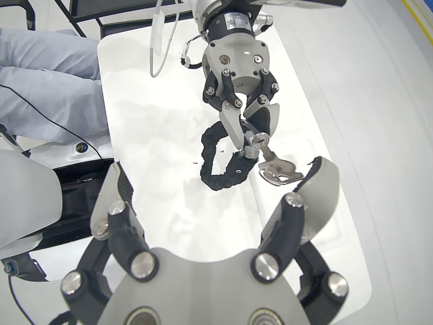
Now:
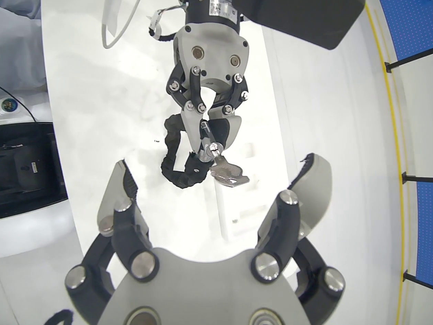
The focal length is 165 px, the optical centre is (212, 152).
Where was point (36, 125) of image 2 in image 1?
[102, 161]
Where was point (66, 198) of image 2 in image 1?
hidden
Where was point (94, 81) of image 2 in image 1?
[143, 118]
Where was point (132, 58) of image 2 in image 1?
[171, 95]
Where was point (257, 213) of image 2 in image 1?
hidden
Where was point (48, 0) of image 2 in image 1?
[105, 62]
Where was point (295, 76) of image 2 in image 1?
[335, 81]
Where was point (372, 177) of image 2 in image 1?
out of view
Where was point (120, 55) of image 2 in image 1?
[161, 95]
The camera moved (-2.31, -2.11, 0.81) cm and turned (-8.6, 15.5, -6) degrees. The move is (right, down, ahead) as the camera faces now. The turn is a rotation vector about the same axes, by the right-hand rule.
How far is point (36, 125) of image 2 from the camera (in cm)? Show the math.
Match in image 1: (102, 161)
Lens distortion: too large to triangulate
Depth ≈ 52.8 cm
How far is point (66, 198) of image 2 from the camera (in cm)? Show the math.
Match in image 1: hidden, so can't triangulate
Depth ≈ 57.6 cm
